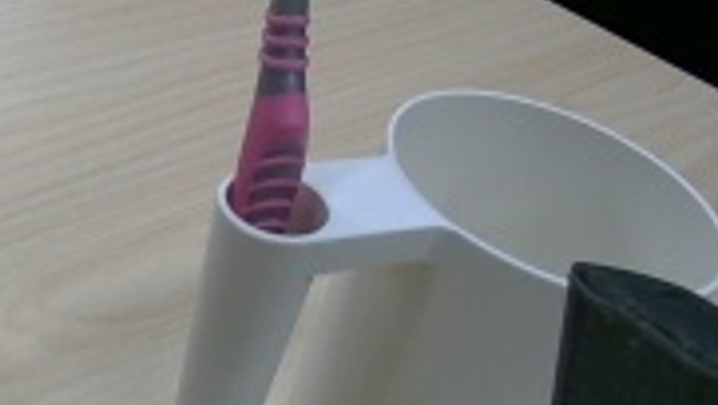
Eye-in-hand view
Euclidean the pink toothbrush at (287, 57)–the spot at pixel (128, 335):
0.133 m
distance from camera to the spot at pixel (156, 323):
0.261 m
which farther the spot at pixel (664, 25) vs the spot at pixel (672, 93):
the spot at pixel (664, 25)
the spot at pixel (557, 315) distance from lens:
0.173 m
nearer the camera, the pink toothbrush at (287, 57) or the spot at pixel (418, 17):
the pink toothbrush at (287, 57)
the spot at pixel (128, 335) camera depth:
0.253 m
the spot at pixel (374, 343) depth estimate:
0.196 m
